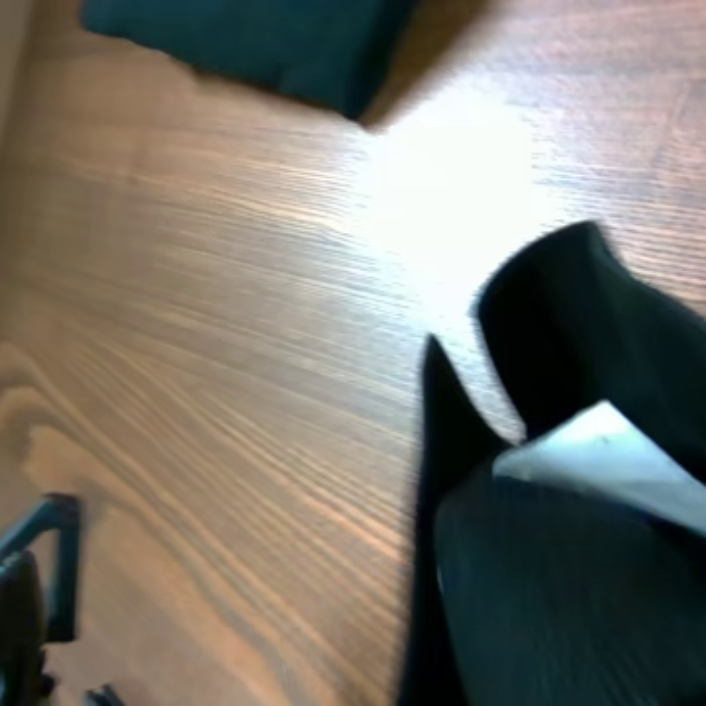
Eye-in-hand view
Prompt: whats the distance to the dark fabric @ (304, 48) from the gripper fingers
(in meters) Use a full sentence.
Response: Measured at the fingertips, my distance to the dark fabric @ (304, 48) is 0.311 m.

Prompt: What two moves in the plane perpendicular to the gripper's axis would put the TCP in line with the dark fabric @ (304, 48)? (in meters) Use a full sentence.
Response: It's 0.014 m right and 0.078 m up in the gripper's frame.

